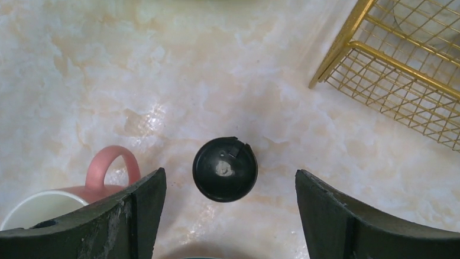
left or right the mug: left
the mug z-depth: 18.2 centimetres
